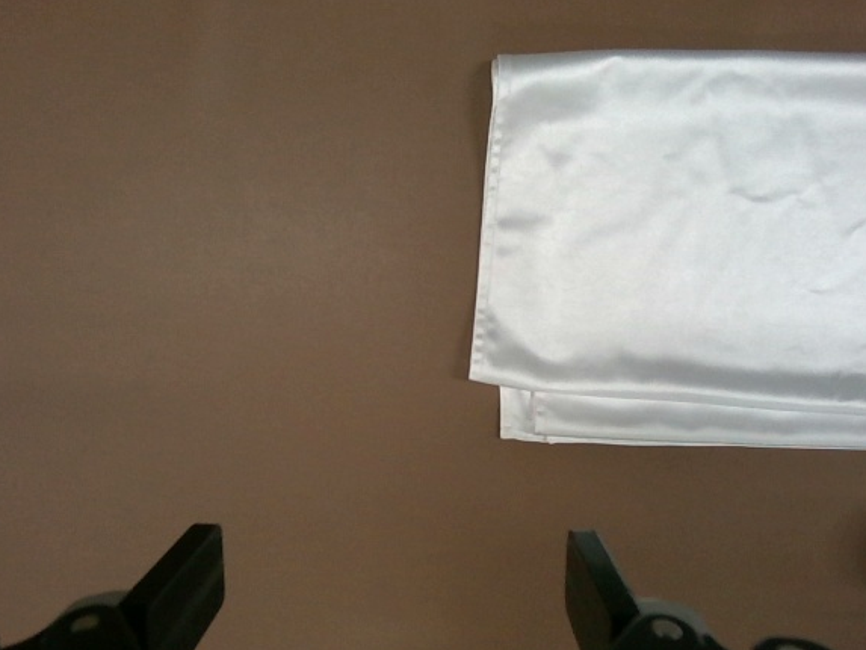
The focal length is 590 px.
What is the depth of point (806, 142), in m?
0.53
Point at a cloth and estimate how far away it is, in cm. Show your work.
Position in the image: (700, 241)
Edges: (689, 444), (696, 53)
Apparent span = √((696 - 689)² + (444 - 53)²) = 391 px
Actual span ≈ 35.8 cm
Depth = focal length · actual span / apparent span = 590 · 35.8 / 391 = 54.0 cm
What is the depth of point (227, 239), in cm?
57.2
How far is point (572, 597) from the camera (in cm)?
14.4
